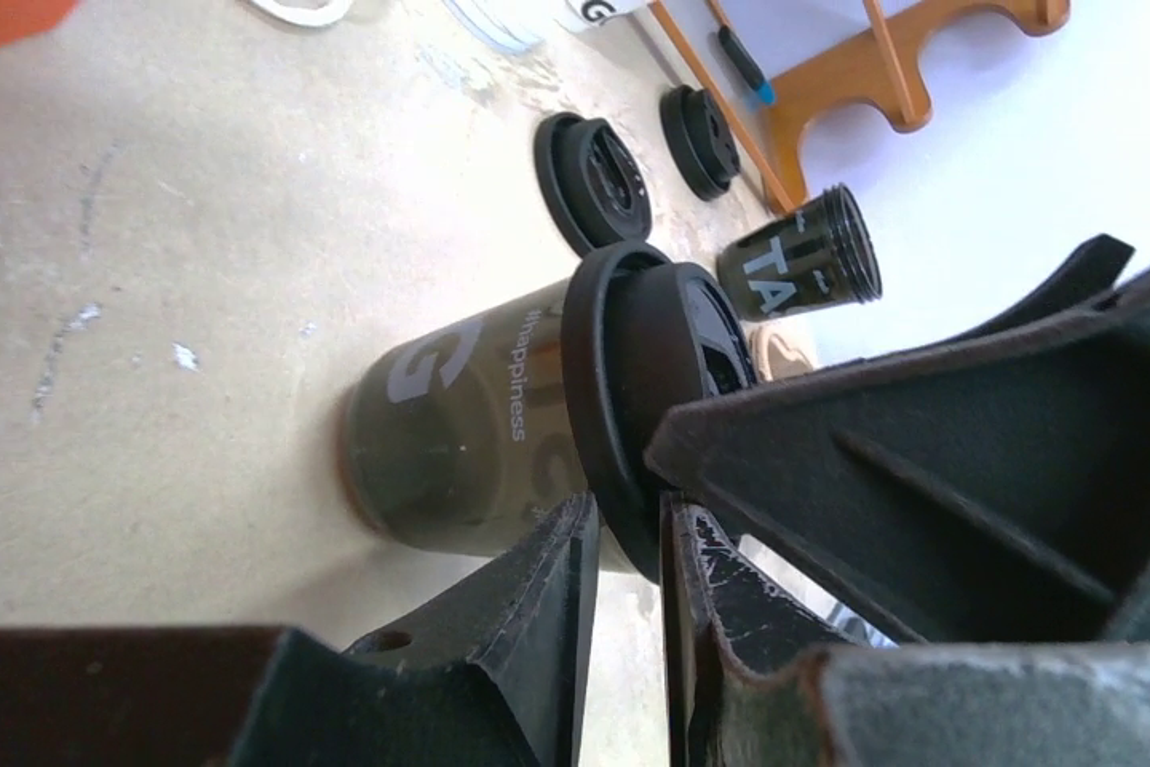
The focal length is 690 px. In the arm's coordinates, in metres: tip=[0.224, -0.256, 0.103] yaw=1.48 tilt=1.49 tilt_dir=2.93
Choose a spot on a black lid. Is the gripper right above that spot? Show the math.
Black lid: at (654, 342)
Going straight down, the gripper lands at: (630, 506)
Offset right in the picture ~ -0.011 m, ignoring height (the point only appears right of the landing spot because of the viewpoint)
Offset up in the picture ~ 0.031 m
Picture right, in the arm's axes = (cos(yaw), sin(yaw)) = (cos(1.48), sin(1.48)) = (0.091, 0.996)
Picture up, in the arm's axes = (-sin(yaw), cos(yaw)) = (-0.996, 0.091)
Move = offset right * picture right + offset up * picture up = -0.011 * (0.091, 0.996) + 0.031 * (-0.996, 0.091) = (-0.032, -0.008) m
New position = tip + move = (0.224, -0.256) + (-0.032, -0.008) = (0.192, -0.264) m
Distance to move = sqrt((-0.032)**2 + (-0.008)**2) = 0.033 m
Lined up (within 0.02 m)? 0.033 >= 0.02, so no
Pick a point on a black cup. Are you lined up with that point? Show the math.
Black cup: at (799, 267)
Going straight down, the gripper lands at: (630, 506)
Offset right in the picture ~ 0.238 m
Offset up in the picture ~ 0.281 m
Picture right, in the arm's axes = (cos(yaw), sin(yaw)) = (cos(1.48), sin(1.48)) = (0.091, 0.996)
Picture up, in the arm's axes = (-sin(yaw), cos(yaw)) = (-0.996, 0.091)
Move = offset right * picture right + offset up * picture up = 0.238 * (0.091, 0.996) + 0.281 * (-0.996, 0.091) = (-0.258, 0.263) m
New position = tip + move = (0.224, -0.256) + (-0.258, 0.263) = (-0.034, 0.007) m
Distance to move = sqrt((-0.258)**2 + 0.263**2) = 0.368 m
Lined up (within 0.02 m)? 0.368 >= 0.02, so no
